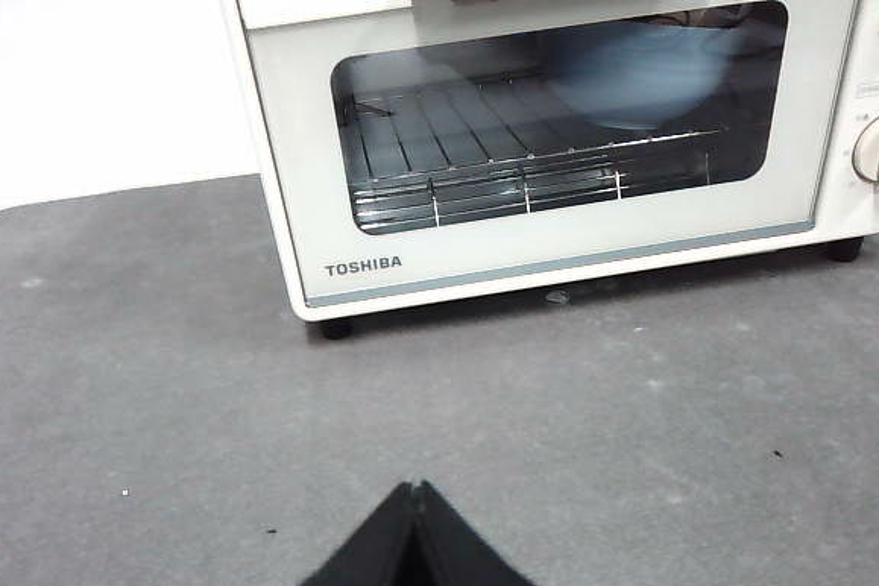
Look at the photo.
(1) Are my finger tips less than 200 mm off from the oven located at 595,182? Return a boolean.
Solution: False
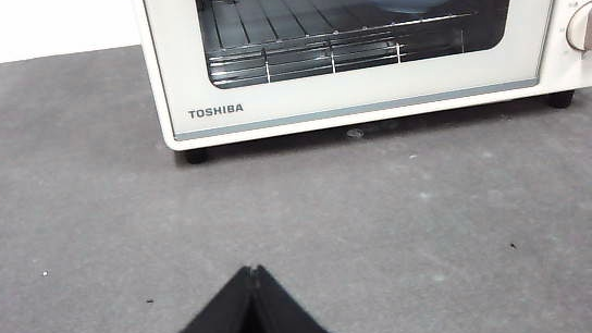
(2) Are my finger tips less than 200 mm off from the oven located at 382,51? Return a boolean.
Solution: False
